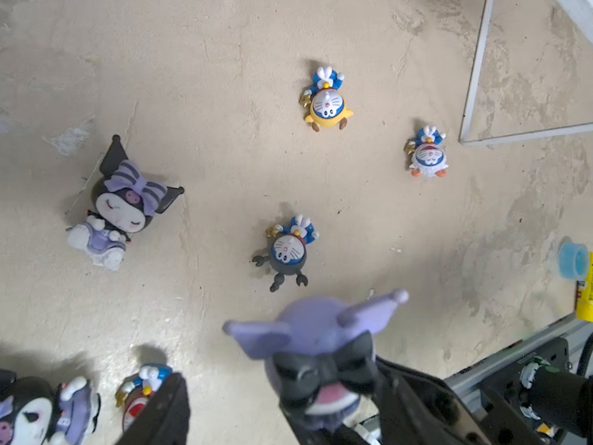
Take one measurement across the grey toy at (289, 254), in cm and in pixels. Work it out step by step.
Real span ≈ 5.0 cm
Opposite edges: (272, 226), (307, 284)
Apparent span = √((307 - 272)² + (284 - 226)²) = 68 px
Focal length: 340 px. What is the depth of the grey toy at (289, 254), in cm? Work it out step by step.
Depth = focal length · real span / apparent span = 340 · 5.0 / 68 = 25.0 cm
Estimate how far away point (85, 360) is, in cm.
21.2
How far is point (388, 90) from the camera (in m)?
0.334
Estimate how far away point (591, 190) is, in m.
0.560
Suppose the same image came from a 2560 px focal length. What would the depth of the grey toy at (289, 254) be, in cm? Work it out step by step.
Depth = focal length · real span / apparent span = 2560 · 5.0 / 68 = 188.2 cm
